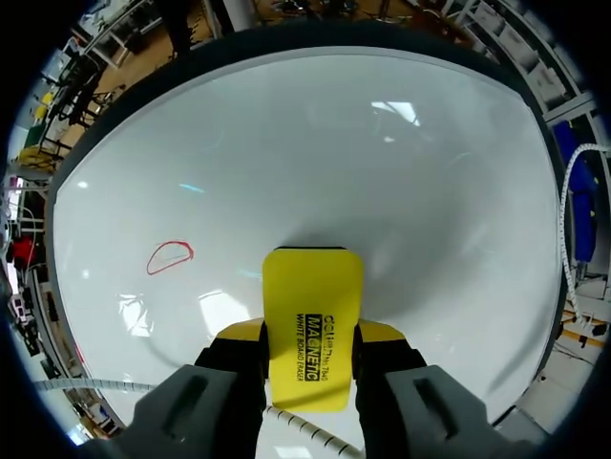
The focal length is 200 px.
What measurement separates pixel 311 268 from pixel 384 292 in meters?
0.062

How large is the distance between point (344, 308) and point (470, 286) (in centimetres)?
11.6

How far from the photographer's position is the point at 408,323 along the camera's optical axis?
0.392 feet

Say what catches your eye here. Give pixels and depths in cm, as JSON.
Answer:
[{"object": "eraser", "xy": [314, 316], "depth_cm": 8.6}]

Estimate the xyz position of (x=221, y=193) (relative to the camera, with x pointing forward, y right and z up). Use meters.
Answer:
(0.122, -0.059, 0.027)

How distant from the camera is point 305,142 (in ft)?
0.399

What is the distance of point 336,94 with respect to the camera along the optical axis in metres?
0.121

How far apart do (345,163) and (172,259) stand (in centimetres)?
13.9

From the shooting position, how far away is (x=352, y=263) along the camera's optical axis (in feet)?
0.288

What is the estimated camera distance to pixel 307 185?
121 mm

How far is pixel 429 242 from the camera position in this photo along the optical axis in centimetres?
12.0

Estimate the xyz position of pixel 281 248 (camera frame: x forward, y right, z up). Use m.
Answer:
(0.094, -0.014, -0.007)

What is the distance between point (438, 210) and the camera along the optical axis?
12.0cm

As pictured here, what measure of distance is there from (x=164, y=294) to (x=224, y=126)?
13.6cm

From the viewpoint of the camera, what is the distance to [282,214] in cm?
12.2
